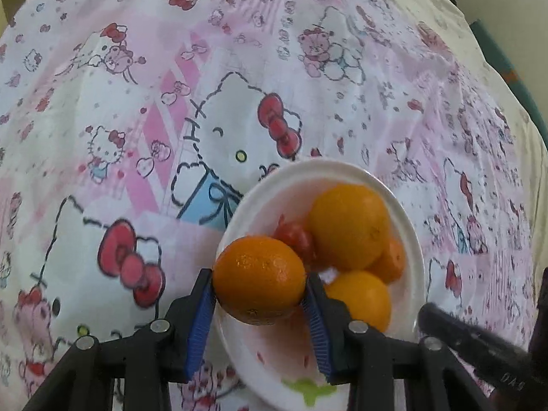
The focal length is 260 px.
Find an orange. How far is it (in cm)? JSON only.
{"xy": [257, 275], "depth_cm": 9.9}
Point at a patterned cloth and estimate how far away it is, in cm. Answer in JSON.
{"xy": [115, 124], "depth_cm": 13.7}
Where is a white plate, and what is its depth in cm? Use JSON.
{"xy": [273, 358], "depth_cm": 15.6}
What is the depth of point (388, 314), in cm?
14.6
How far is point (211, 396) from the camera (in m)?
0.133
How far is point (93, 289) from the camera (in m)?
0.108
